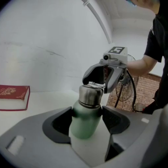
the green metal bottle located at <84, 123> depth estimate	0.09 metres
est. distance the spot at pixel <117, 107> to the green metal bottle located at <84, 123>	1.59 metres
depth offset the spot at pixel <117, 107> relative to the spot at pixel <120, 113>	1.13 metres
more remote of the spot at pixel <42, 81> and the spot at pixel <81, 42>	the spot at pixel <81, 42>
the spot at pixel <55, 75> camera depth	0.35 metres
